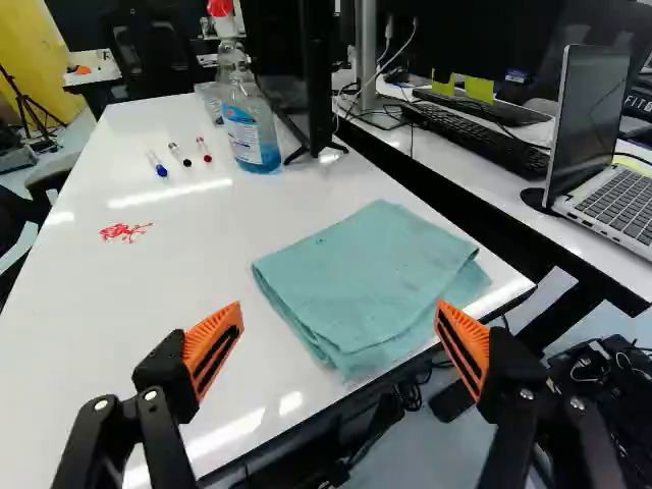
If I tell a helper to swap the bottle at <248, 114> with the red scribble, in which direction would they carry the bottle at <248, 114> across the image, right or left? Left.
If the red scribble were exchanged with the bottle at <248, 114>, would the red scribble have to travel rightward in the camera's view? Yes.
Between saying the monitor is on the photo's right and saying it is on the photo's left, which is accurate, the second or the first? The first.
